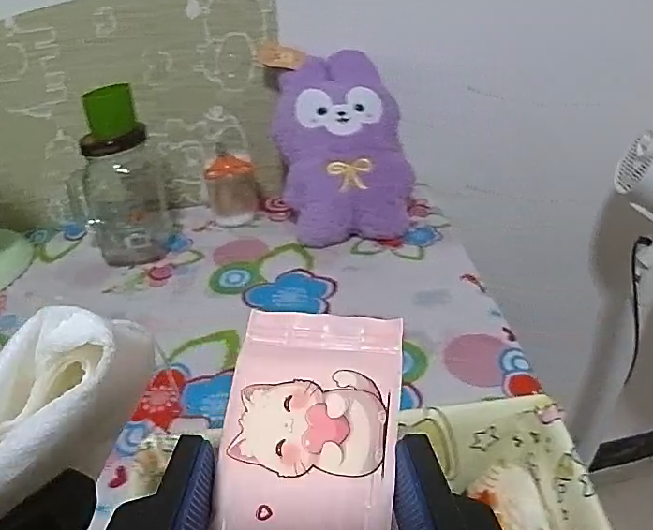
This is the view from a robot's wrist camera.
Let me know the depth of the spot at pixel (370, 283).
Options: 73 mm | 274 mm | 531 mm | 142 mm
531 mm
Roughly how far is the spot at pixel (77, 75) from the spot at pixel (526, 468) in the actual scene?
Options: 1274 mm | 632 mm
632 mm
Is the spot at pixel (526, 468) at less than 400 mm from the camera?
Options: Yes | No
Yes
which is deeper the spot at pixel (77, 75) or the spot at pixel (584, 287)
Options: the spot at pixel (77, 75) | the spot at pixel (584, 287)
the spot at pixel (584, 287)
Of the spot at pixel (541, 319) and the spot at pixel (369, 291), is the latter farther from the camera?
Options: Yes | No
No
